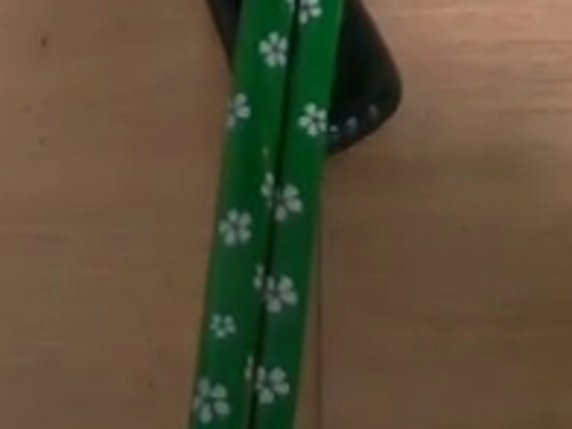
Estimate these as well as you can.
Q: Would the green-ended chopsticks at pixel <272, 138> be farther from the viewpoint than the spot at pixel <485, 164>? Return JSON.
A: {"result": false}
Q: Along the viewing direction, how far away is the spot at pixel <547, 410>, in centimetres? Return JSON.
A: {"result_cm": 14.7}
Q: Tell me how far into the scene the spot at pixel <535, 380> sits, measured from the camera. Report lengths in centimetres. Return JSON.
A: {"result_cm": 14.8}
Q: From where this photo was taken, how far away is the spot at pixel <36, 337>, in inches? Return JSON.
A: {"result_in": 5.8}
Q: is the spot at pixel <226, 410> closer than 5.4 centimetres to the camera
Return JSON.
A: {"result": false}
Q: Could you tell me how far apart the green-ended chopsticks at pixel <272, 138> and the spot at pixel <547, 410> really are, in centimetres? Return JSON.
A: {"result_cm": 6.0}
